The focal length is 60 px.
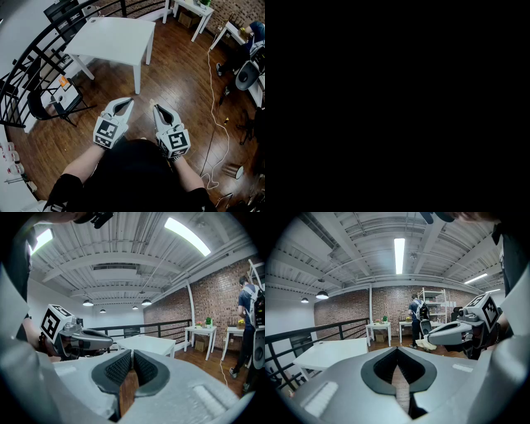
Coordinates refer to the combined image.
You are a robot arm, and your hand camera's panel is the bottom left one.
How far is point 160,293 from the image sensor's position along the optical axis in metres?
3.94

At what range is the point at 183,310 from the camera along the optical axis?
2.39 meters

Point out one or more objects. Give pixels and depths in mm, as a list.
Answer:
- table (148, 344): 837 mm

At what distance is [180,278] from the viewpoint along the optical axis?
6.221 ft

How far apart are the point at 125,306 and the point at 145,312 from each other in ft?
7.18

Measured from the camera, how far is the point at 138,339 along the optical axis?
1082 millimetres

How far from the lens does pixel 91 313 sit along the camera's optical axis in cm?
549.8

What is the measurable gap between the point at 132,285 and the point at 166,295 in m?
2.07

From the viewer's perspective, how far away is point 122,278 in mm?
2116

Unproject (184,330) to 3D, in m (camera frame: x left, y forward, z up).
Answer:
(-2.318, 2.343, -0.531)

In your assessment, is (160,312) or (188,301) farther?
(160,312)

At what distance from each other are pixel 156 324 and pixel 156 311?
330.9cm

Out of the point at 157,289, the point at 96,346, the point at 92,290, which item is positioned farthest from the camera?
the point at 157,289

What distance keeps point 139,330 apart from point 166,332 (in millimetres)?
3738

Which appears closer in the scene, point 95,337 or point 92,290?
point 95,337

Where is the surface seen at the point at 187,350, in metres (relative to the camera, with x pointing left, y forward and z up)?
(-1.808, 1.585, -1.063)

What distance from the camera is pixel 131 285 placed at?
3.26 metres

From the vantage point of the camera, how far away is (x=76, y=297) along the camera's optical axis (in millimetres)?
3225
